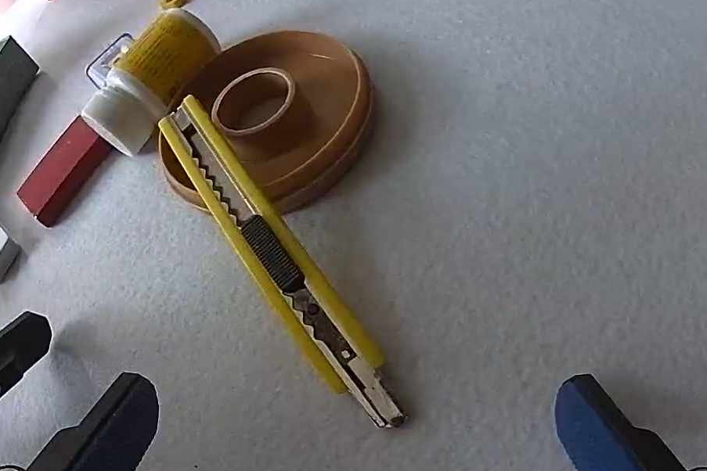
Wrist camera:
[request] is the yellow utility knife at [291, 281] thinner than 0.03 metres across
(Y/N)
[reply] Y.
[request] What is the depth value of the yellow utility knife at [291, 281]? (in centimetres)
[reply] Around 12.9 centimetres.
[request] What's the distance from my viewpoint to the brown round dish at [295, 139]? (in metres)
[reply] Around 0.165 metres.
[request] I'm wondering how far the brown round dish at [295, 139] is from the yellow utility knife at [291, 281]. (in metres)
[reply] Around 0.058 metres.
